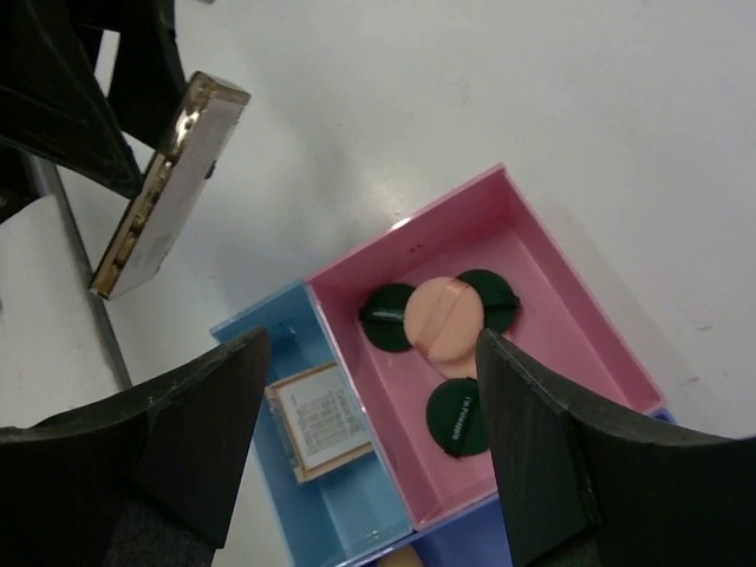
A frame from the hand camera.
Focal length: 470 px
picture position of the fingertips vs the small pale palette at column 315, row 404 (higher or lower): higher
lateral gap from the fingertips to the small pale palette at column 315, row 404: 45 mm to the left
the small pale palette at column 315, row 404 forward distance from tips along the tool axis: 60 mm
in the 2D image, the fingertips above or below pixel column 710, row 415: above
